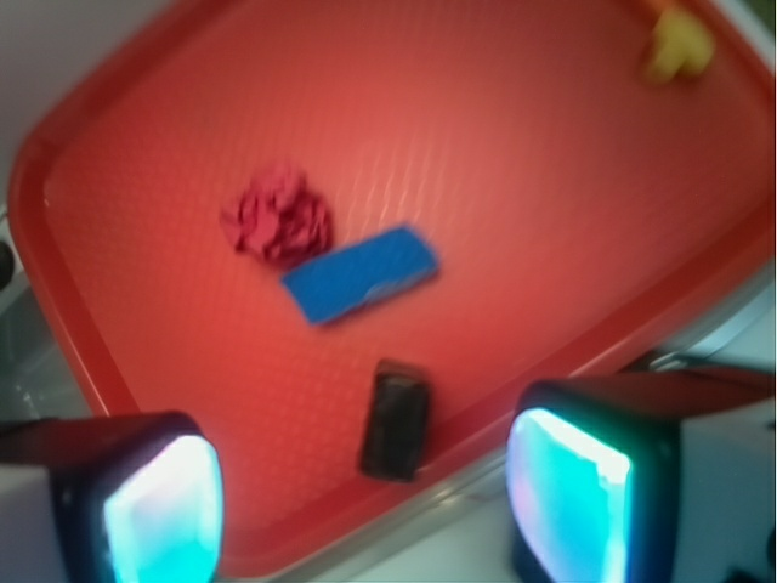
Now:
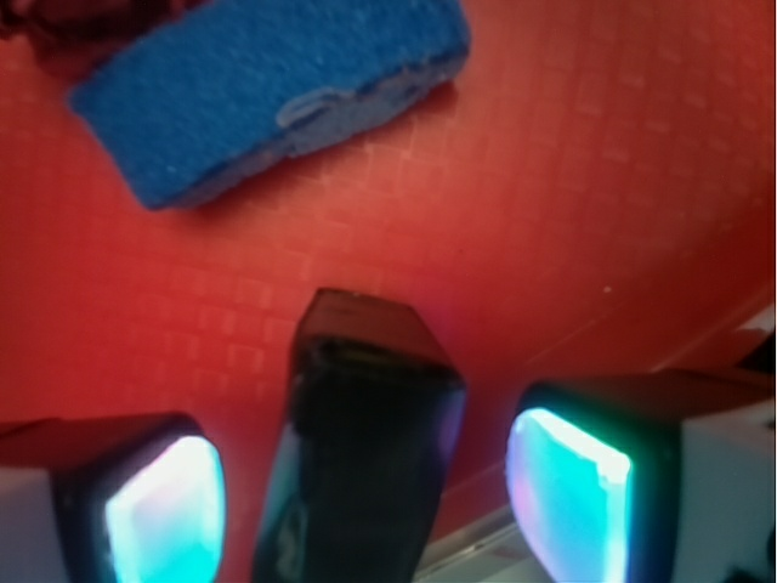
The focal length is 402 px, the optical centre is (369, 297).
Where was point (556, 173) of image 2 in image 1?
[487, 307]
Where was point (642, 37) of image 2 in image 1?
[528, 243]
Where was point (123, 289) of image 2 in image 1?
[286, 358]
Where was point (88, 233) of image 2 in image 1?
[272, 331]
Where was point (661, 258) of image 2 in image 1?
[543, 345]
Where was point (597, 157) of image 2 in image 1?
[507, 299]
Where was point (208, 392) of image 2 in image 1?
[324, 409]
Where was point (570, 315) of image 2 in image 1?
[498, 373]
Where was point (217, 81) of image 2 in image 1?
[343, 278]
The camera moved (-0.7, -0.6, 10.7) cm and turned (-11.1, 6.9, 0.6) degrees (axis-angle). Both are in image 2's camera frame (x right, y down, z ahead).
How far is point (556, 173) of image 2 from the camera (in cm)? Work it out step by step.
Match in image 1: (487, 307)
Lens distortion: small
Corrected for the turn = (487, 307) rotated by (11.1, -6.9, -0.6) degrees = (437, 228)
Parallax in x = 437 - 556 = -119 px
Pixels from centre = 437 - 369 = 68 px
Depth = (focal length × move right - pixels from centre × move ahead) / parallax = (402 × (-0.7) - 68 × 10.7) / (-119) = (-281.4 - 727.6) / (-119) = -1009 / (-119) = 8.5 cm
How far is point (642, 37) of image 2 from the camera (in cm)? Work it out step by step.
Match in image 1: (528, 243)
Lens distortion: too large to triangulate
Depth ≈ 7.9 cm
